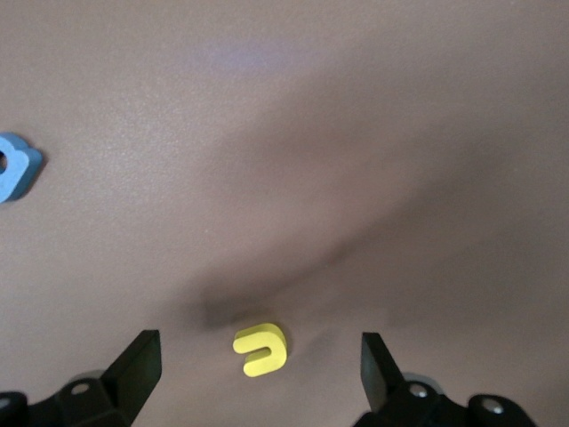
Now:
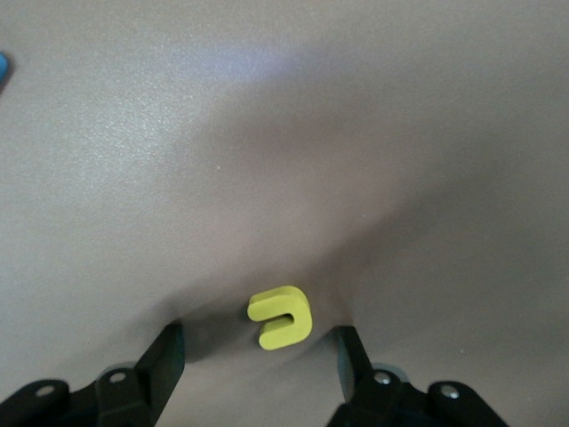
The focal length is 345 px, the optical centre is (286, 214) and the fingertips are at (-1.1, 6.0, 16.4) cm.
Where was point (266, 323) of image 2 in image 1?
[249, 354]
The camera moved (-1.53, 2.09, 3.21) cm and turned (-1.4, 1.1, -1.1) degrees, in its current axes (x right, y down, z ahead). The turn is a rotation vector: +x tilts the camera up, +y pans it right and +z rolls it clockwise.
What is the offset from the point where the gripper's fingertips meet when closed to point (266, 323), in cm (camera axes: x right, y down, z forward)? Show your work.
In image 1: (249, 354)
Lens distortion: small
Without the rotation = (249, 354) rotated by (1.4, -1.1, 1.1) degrees = (240, 344)
Shift in x = 240 - 266 = -26 px
Pixels from centre = 240 - 286 = -46 px
Depth = (focal length * move right - pixels from centre * move ahead) / shift = (345 * (-1.53) - (-46) * 3.21) / (-26) = (-527.85 - (-147.66)) / (-26) = -380.19 / (-26) = 14.6 cm
Right of the camera = (x - centre x) * depth / focal length = (266 - 286) * 14.6 / 345 = -0.8 cm
Down from the camera = (y - centre y) * depth / focal length = (323 - 214) * 14.6 / 345 = 4.6 cm
From the fingertips = (right, down, depth) - fingertips = (-0.8, 4.6, 14.6) - (-1.1, 6.0, 16.4) = (0.3, -1.4, -1.8) cm
Would the fingertips close on that exact spot? maybe
